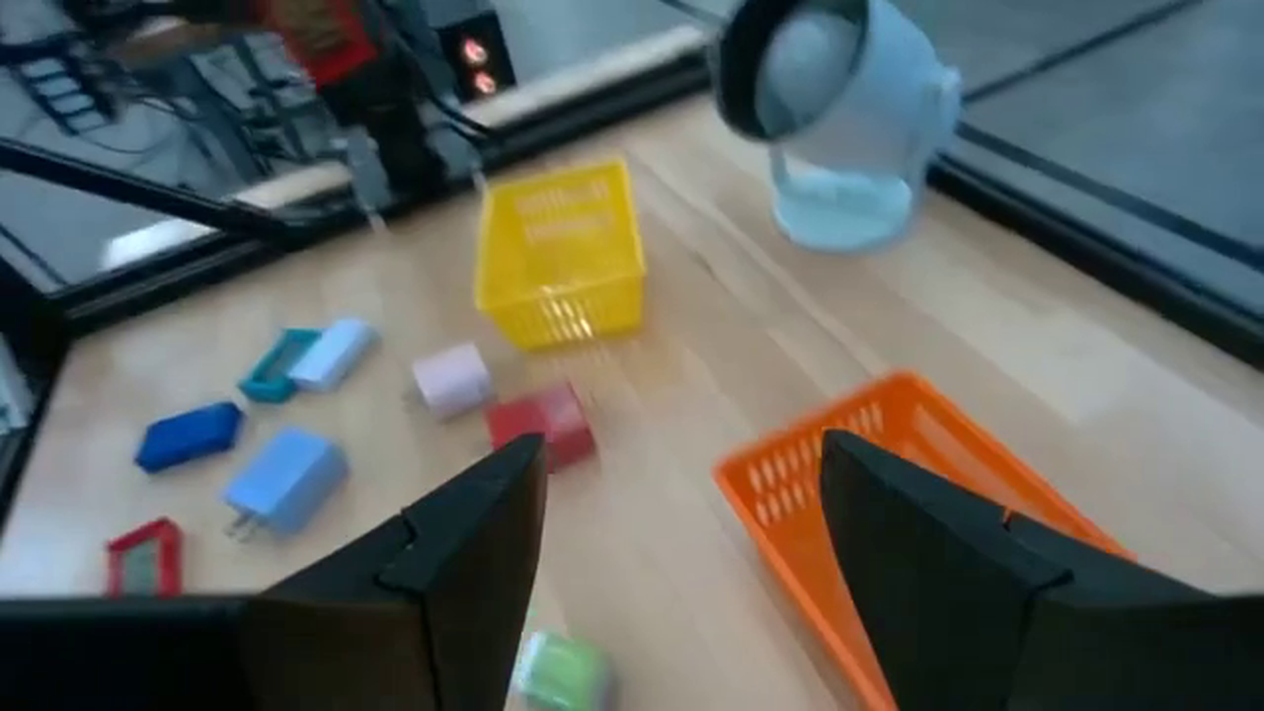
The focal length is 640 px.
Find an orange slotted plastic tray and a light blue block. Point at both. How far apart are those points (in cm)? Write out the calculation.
Orange slotted plastic tray: pixel (897, 413), depth ~ 31.3 cm
Light blue block: pixel (348, 336), depth ~ 48.2 cm
Difference in the image plane ~ 34.6 cm
Depth difference = 48.2 - 31.3 = 16.9 cm
Total distance = sqrt(difference in the image plane**2 + depth difference**2) = sqrt(34.6**2 + 16.9**2) = 38.5 cm
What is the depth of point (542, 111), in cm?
69.5
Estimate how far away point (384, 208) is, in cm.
60.9
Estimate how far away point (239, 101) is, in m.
2.719
